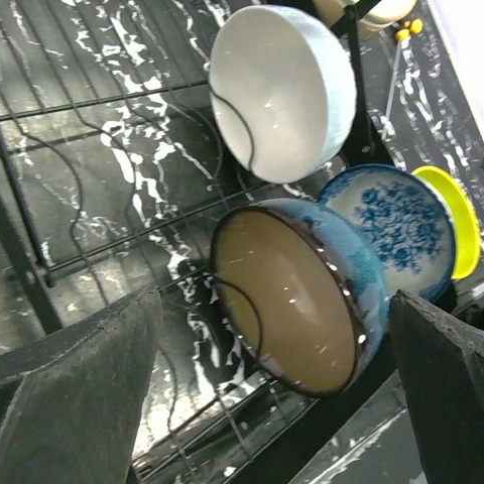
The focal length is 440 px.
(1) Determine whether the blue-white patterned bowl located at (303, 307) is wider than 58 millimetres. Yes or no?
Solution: Yes
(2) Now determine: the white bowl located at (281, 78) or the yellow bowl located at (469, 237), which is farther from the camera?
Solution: yellow bowl
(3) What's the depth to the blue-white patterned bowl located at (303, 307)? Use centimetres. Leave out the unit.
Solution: 27.5
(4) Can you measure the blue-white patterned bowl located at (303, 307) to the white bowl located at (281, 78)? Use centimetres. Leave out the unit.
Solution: 16.2
